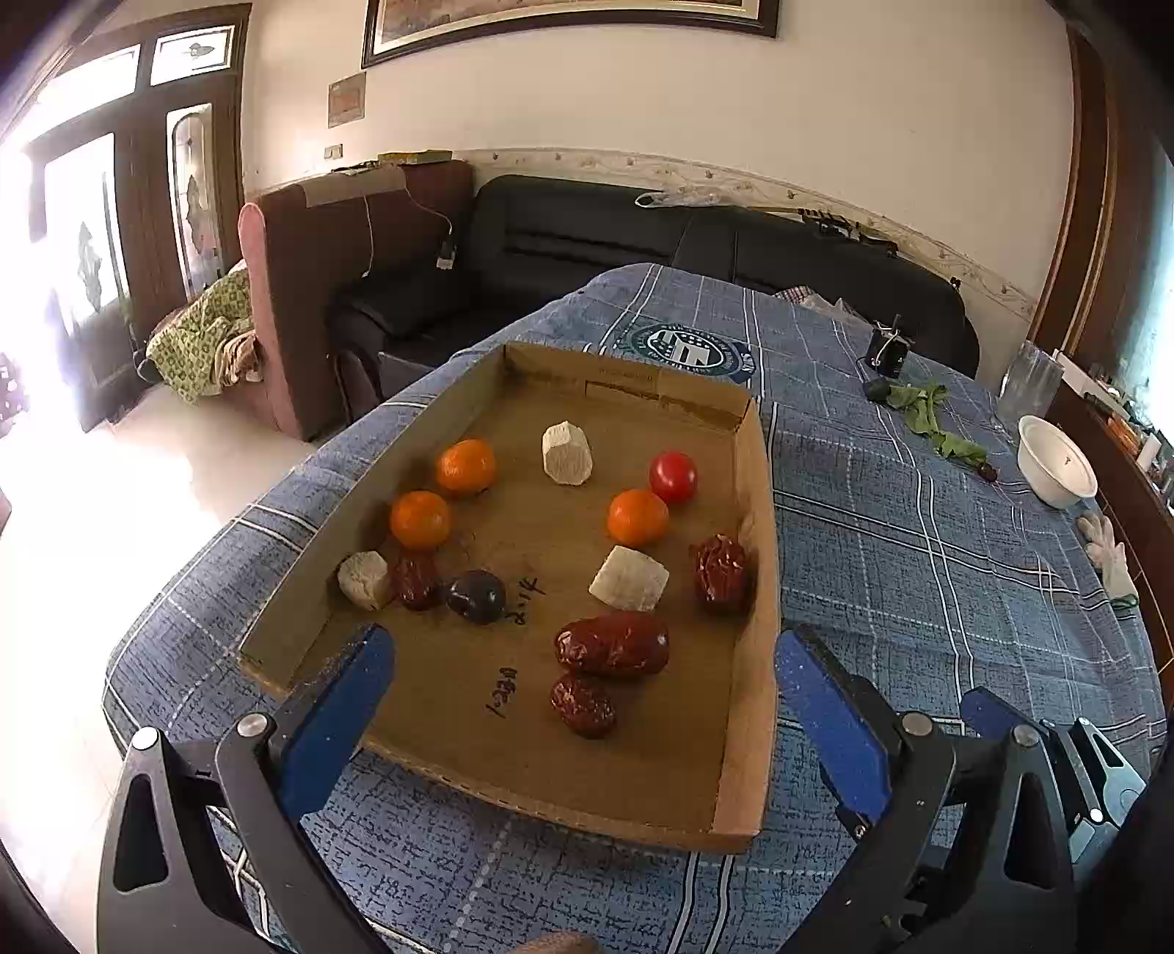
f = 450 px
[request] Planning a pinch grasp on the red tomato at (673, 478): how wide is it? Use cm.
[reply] 2.9 cm
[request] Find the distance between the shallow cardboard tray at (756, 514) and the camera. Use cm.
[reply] 24.3 cm
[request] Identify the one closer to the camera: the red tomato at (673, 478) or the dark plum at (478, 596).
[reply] The dark plum
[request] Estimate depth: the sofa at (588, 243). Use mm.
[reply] 1333 mm
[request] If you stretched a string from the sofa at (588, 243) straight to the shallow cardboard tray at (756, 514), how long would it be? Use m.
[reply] 1.381 m
